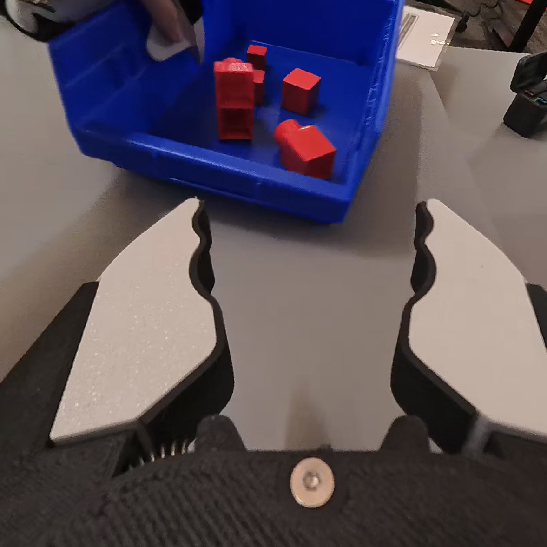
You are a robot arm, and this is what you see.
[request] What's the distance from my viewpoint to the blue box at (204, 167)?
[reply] The camera is 26.0 cm from the blue box at (204, 167).
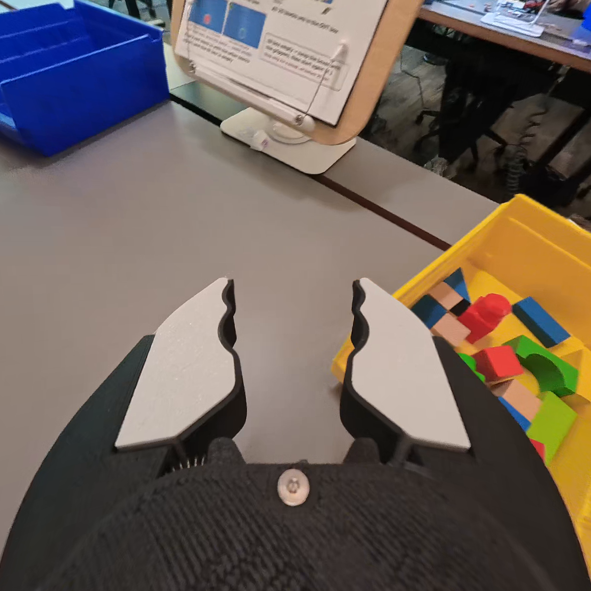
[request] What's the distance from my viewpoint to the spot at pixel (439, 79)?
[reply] The camera is 268.5 cm from the spot at pixel (439, 79).
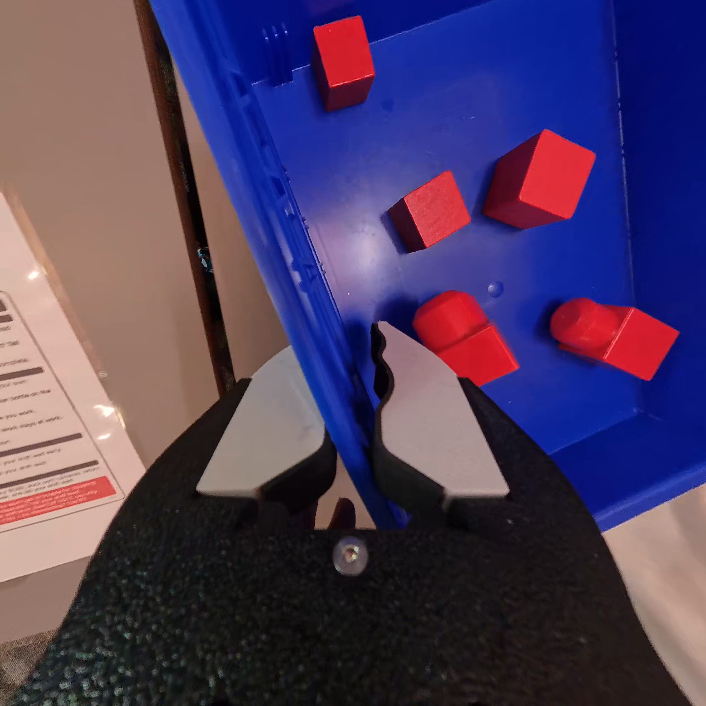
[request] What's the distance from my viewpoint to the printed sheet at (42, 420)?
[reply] The camera is 21.8 cm from the printed sheet at (42, 420).
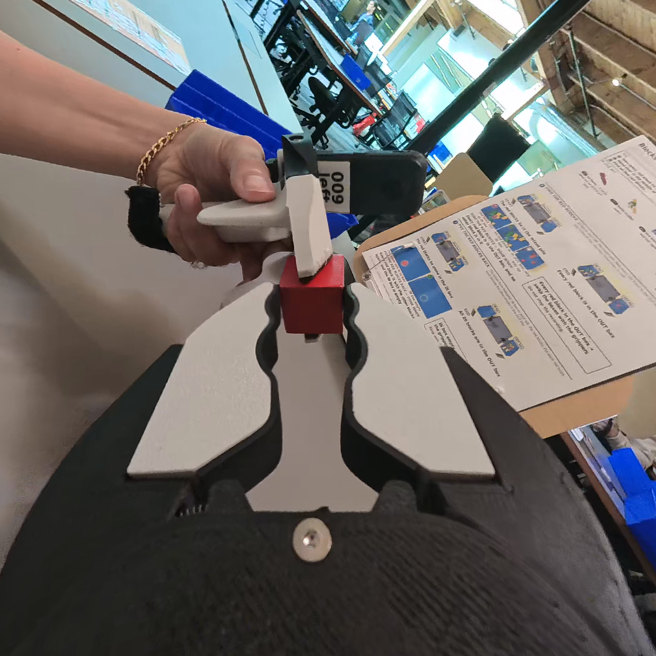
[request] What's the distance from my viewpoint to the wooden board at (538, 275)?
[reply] The camera is 44.9 cm from the wooden board at (538, 275).
